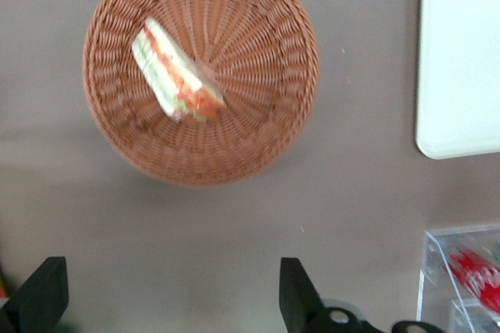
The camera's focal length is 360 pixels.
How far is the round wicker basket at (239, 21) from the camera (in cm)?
44.1
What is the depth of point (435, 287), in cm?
59.9
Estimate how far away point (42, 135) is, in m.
0.53
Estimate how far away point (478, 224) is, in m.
0.57
